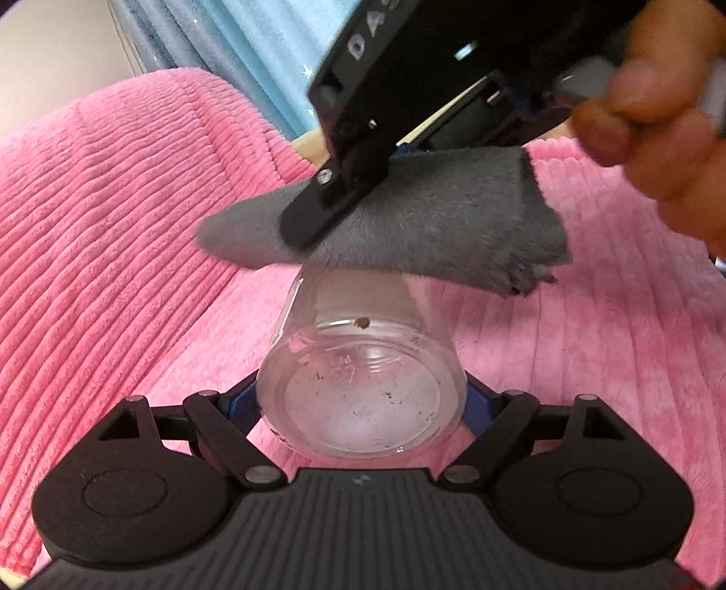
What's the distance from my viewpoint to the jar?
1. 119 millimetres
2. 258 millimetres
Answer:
1
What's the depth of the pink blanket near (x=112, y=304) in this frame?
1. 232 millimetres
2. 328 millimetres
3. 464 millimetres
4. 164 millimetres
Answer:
2
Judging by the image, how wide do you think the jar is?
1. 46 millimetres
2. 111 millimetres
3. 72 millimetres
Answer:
3
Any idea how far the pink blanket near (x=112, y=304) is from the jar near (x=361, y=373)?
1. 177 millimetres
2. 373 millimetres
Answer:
2
